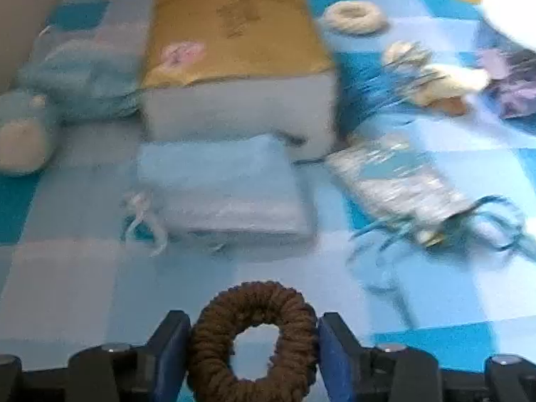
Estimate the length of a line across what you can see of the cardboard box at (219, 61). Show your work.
Actual size ≈ 9.3 cm
Edges: (146, 58), (334, 66)
Size in pixels = √((334 - 146)² + (66 - 58)²) = 188 px
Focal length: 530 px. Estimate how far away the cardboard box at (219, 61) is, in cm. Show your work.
Depth = focal length × actual size / size in pixels = 530 × 9.3 / 188 = 26.2 cm
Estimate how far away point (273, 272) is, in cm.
23.9
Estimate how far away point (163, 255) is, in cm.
24.8
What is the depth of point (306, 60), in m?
0.252
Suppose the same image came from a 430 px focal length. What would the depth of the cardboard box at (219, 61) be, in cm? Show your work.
Depth = focal length × actual size / size in pixels = 430 × 9.3 / 188 = 21.3 cm
